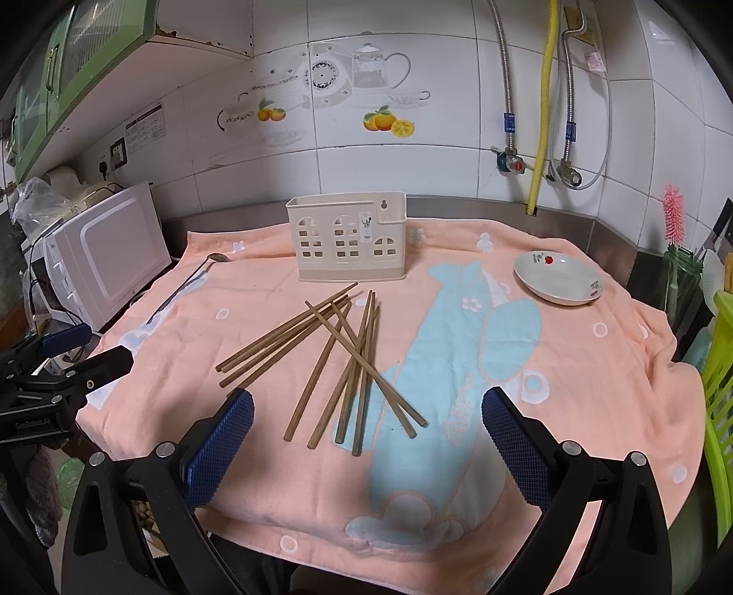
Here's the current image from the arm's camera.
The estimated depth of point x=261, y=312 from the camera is 0.43 m.
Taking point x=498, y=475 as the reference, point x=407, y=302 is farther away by 0.23 m.
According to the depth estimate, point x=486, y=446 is 0.23 m from the camera.
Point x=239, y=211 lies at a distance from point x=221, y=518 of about 0.60 m.
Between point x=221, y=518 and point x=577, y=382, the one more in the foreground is point x=221, y=518.
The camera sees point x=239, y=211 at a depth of 0.58 m.
